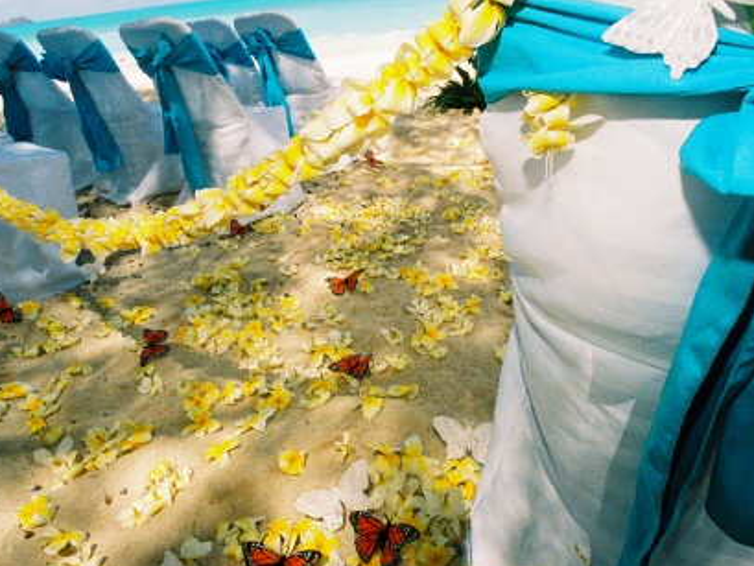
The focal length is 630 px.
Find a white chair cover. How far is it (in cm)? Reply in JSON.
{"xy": [214, 115], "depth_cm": 248.6}
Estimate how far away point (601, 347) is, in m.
0.909
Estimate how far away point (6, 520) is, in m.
1.284
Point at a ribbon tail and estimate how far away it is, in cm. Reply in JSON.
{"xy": [94, 128], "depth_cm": 271.0}
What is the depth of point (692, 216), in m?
0.820
